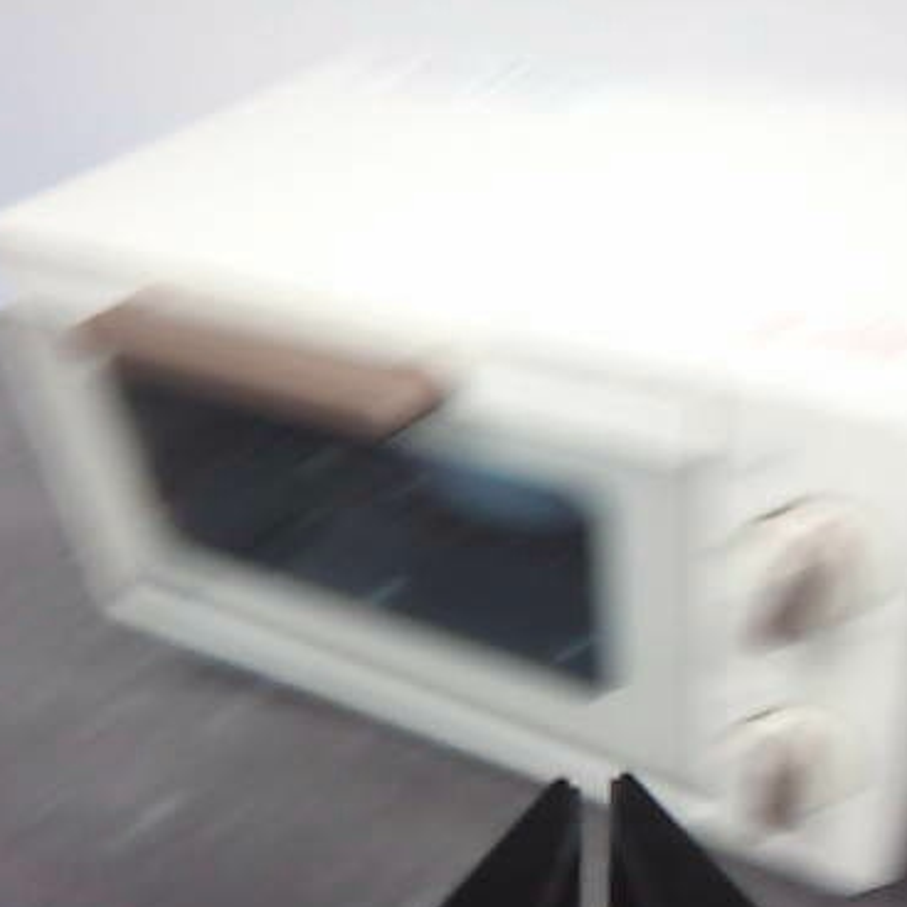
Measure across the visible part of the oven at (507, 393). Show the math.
Physical span ≈ 26.8 cm
Endpoints: (423, 731), (583, 93)
Span in pixels = √((583 − 423)² + (731 − 93)²) = 658 px
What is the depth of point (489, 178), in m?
0.40
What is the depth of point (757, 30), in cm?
63.0
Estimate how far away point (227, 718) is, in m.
0.49
